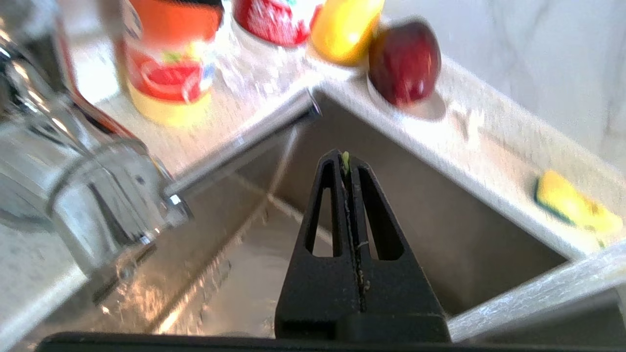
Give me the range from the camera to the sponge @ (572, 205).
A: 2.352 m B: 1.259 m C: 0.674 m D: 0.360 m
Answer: D
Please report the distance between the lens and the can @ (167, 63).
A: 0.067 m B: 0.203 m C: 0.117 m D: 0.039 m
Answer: B
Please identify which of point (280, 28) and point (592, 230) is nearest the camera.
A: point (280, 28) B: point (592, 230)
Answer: A
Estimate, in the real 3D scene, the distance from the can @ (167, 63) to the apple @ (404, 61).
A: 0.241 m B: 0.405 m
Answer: A
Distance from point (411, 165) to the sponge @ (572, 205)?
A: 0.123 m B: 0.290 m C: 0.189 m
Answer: C
